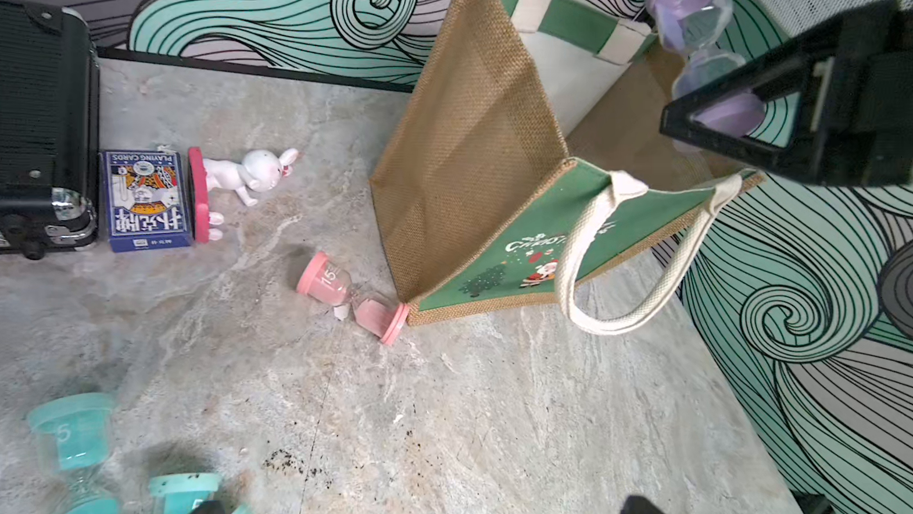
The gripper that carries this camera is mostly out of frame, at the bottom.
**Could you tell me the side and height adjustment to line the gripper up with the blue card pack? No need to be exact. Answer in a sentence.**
Depth aside, aligning with the blue card pack needs a move of 249 millimetres left and 14 millimetres up.

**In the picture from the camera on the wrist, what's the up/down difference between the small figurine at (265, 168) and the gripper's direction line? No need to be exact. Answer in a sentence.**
In the gripper's frame, the small figurine at (265, 168) sits relative to its pointing line, up or down, at 13 millimetres up.

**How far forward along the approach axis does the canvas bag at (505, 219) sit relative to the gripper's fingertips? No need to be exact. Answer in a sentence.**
The forward distance from the fingertips along the gripper's axis to the canvas bag is 210 millimetres.

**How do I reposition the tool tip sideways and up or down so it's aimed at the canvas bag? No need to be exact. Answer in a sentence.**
The gripper is lined up with the canvas bag once it moves 60 millimetres right and 3 millimetres up.

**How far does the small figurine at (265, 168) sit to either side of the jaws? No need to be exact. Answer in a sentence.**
In the left-right direction, the small figurine at (265, 168) is displaced from the claw by 153 millimetres left.

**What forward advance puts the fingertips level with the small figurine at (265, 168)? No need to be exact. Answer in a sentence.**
Along where the gripper points, the separation between its tips and the small figurine at (265, 168) is 329 millimetres.

